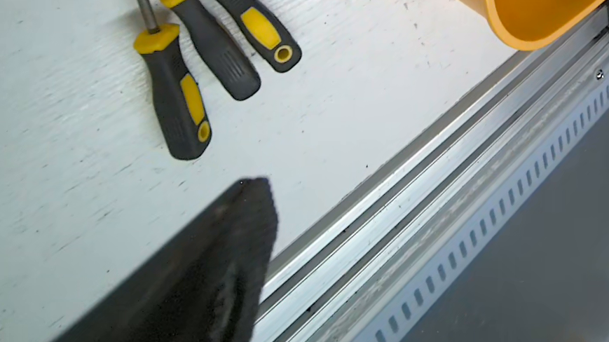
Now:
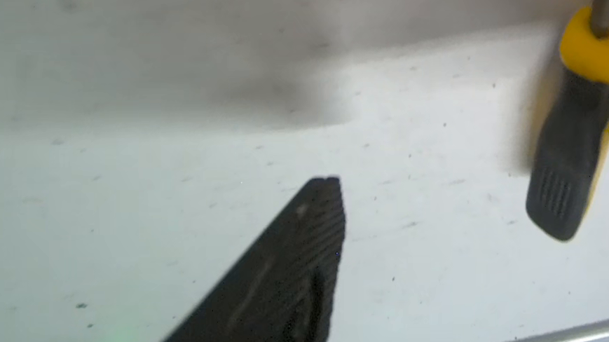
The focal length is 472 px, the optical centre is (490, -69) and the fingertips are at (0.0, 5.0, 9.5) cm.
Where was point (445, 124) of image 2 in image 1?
[96, 129]
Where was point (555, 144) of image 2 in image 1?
[162, 99]
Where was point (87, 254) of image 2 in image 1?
out of view
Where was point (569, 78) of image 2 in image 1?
[147, 58]
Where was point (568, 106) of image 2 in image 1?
[157, 75]
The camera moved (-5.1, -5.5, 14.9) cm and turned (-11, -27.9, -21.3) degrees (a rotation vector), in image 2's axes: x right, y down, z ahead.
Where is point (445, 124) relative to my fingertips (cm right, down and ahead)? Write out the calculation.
Same point in image 1: (96, 129)
Lens distortion: small
Corrected for the turn = (96, 129) rotated by (11, 27.9, 21.3) degrees = (376, -81)
Shift in y = -81 − 124 = -205 px
Pixels from centre = -81 − (-69) = -12 px
Depth = (focal length × move down − pixels from centre × move ahead) / shift = (472 × (-5.5) − (-12) × 14.9) / (-205) = (-2596 − (-178.8)) / (-205) = -2417.2 / (-205) = 11.8 cm
Right of the camera ≈ -1.1 cm
Down from the camera ≈ 4.5 cm
Offset = (right, down, depth) − fingertips = (-1.1, 4.5, 11.8) − (0.0, 5.0, 9.5) = (-1.1, -0.5, 2.3) cm
If I closed now, would that point be between the fingertips? no
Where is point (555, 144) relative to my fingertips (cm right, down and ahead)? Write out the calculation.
Same point in image 1: (162, 99)
Lens distortion: small
Corrected for the turn = (162, 99) rotated by (11, 27.9, 21.3) degrees = (419, -83)
Shift in y = -83 − 144 = -227 px
Pixels from centre = -83 − (-69) = -14 px
Depth = (focal length × move down − pixels from centre × move ahead) / shift = (472 × (-5.5) − (-14) × 14.9) / (-227) = (-2596 − (-208.6)) / (-227) = -2387.4 / (-227) = 10.5 cm
Right of the camera ≈ 1.5 cm
Down from the camera ≈ 4.4 cm
Offset = (right, down, depth) − fingertips = (1.5, 4.4, 10.5) − (0.0, 5.0, 9.5) = (1.5, -0.6, 1.0) cm
If I closed now, would that point be between the fingertips? maybe
